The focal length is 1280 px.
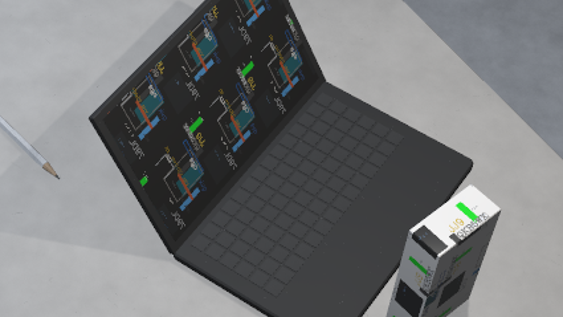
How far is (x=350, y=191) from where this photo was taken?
4.671 ft

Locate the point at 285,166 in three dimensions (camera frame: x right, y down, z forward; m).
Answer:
(0.004, 0.009, 1.439)

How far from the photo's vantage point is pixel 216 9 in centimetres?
138.0

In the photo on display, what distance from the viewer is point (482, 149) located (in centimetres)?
148.9

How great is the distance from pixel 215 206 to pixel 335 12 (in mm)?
339

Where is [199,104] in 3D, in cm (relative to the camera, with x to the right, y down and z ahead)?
(-8.8, -5.8, 137.1)

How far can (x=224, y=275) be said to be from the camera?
134.7 cm

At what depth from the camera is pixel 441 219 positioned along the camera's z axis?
1.222 meters

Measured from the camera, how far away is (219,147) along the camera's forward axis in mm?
1397

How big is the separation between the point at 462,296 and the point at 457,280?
5.9 centimetres

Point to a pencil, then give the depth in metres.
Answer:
(16, 137), 1.442 metres

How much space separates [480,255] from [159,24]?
0.520m

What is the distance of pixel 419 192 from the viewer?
1.430 metres

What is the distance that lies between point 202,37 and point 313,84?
18.8cm

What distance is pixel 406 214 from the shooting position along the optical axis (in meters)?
1.412
